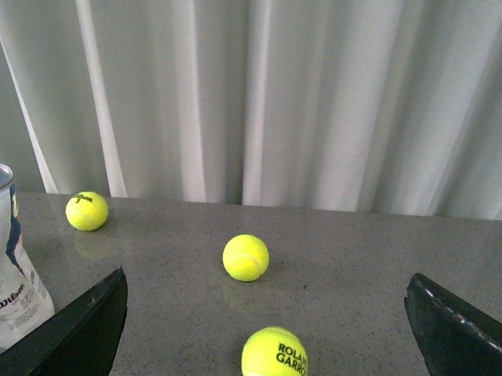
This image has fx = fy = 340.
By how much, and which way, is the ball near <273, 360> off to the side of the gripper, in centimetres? 2.9 centimetres right to line up with the ball near <273, 360>.
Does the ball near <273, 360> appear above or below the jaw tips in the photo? In the photo, the ball near <273, 360> is below the jaw tips.
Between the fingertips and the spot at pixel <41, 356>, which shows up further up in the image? The fingertips are further up in the image.
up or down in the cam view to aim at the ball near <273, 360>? Nudge it down.
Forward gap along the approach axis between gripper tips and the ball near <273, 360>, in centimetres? Roughly 12.5 centimetres.
